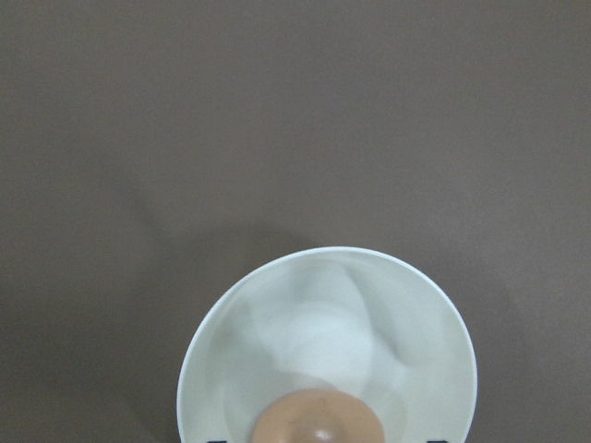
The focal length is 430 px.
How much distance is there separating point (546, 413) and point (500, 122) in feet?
0.522

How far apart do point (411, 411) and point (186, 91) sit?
0.180m

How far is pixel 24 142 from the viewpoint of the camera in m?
0.185

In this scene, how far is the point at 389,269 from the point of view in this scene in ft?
0.603

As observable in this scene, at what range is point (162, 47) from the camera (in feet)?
0.624

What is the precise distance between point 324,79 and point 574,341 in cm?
19.3

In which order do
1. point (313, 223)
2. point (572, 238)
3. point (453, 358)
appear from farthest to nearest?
point (572, 238) → point (313, 223) → point (453, 358)

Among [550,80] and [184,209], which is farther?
[550,80]

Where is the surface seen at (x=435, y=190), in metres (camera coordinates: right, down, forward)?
(0.070, -0.017, 0.214)

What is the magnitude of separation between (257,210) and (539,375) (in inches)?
6.93

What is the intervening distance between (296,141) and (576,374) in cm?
19.8

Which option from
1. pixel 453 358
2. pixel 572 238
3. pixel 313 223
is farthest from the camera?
pixel 572 238

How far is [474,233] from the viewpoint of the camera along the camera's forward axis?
219 mm

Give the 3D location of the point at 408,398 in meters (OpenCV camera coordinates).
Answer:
(0.054, 0.083, 0.204)

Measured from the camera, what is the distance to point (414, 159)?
211 mm

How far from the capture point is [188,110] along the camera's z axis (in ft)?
0.636

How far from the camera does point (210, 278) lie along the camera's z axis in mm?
201

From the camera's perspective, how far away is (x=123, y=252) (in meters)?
0.194

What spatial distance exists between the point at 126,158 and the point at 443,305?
15.1 centimetres

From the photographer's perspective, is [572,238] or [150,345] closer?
[150,345]

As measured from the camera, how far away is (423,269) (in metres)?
0.217

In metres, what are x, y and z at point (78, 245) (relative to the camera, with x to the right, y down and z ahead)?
(-0.097, 0.009, 0.191)
